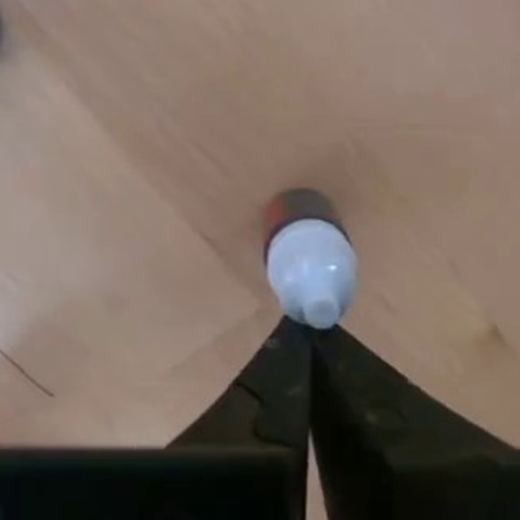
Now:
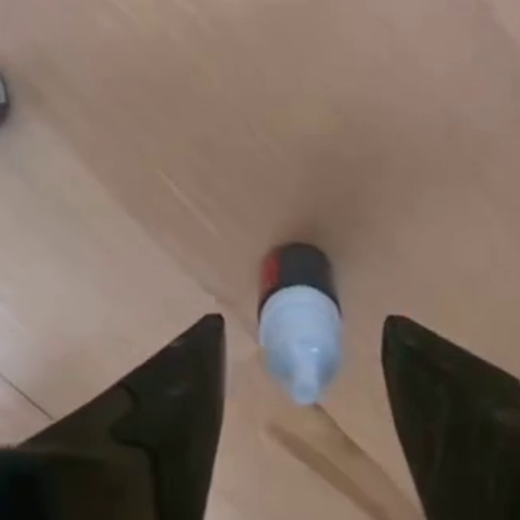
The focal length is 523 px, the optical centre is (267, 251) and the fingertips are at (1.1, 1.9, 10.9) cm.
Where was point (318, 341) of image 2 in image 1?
[333, 262]
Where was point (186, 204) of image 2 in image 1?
[189, 147]
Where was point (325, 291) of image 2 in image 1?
[333, 223]
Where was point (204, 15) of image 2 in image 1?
out of view
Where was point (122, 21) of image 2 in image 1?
out of view
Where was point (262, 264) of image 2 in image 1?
[266, 208]
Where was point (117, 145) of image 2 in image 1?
[117, 81]
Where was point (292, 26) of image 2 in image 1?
out of view
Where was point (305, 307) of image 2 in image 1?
[315, 236]
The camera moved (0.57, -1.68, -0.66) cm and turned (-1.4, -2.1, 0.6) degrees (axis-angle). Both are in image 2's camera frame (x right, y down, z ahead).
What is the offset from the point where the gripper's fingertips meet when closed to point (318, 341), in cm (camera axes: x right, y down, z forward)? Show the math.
Match in image 1: (333, 262)
Lens distortion: small
Corrected for the turn = (333, 262) rotated by (1.4, 2.1, -0.6) degrees = (353, 248)
Parallax in y = 248 - 341 = -93 px
Pixels from centre = 248 - 251 = -3 px
Depth = (focal length * move down - pixels from centre * move ahead) / parallax = (523 * (-1.68) - (-3) * (-0.66)) / (-93) = (-878.64 - 1.98) / (-93) = -880.62 / (-93) = 9.5 cm
Right of the camera = (x - centre x) * depth / focal length = (318 - 267) * 9.5 / 523 = 0.9 cm
Down from the camera = (y - centre y) * depth / focal length = (341 - 251) * 9.5 / 523 = 1.6 cm
Offset = (right, down, depth) - fingertips = (0.9, 1.6, 9.5) - (1.1, 1.9, 10.9) = (-0.2, -0.3, -1.4) cm
Between the fingers? yes
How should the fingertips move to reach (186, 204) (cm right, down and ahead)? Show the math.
Match in image 1: (189, 147)
Lens distortion: small
Corrected for the turn = (189, 147) rotated by (1.4, 2.1, -0.6) degrees = (207, 135)
Parallax in y = 135 - 204 = -69 px
Pixels from centre = 135 - 251 = -116 px
Depth = (focal length * move down - pixels from centre * move ahead) / parallax = (523 * (-1.68) - (-116) * (-0.66)) / (-69) = (-878.64 - 76.56) / (-69) = -955.2 / (-69) = 13.8 cm
Right of the camera = (x - centre x) * depth / focal length = (186 - 267) * 13.8 / 523 = -2.1 cm
Down from the camera = (y - centre y) * depth / focal length = (204 - 251) * 13.8 / 523 = -1.2 cm
Offset = (right, down, depth) - fingertips = (-2.1, -1.2, 13.8) - (1.1, 1.9, 10.9) = (-3.2, -3.1, 2.9) cm
Between the fingers? no
